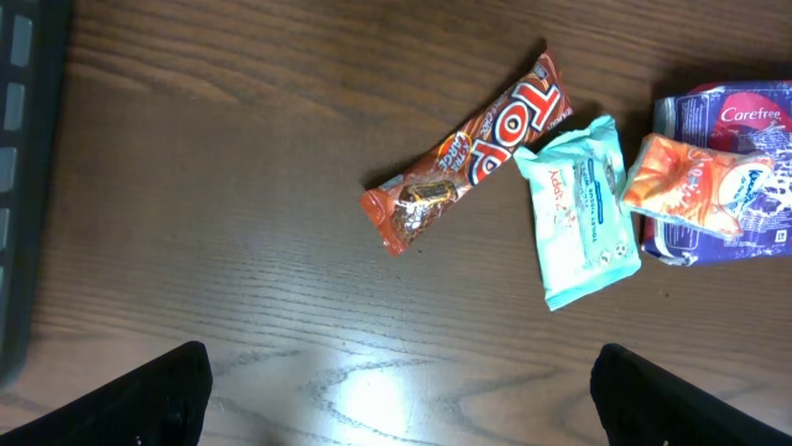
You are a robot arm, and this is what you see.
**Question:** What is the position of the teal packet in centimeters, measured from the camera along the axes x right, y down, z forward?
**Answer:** 13.6, 1.7, 29.1

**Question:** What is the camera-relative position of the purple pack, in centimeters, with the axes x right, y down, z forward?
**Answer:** 21.8, -7.0, 26.2

